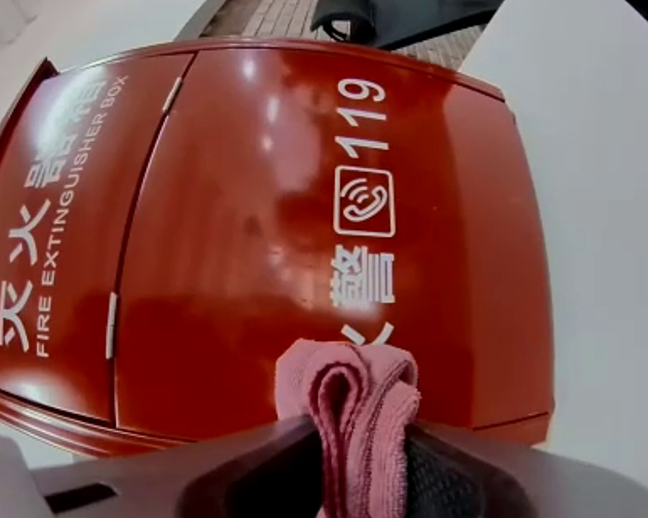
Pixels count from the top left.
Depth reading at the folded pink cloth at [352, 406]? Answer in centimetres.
7.8
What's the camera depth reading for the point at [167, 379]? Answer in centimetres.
11.9
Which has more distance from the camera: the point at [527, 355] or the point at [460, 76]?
point at [460, 76]
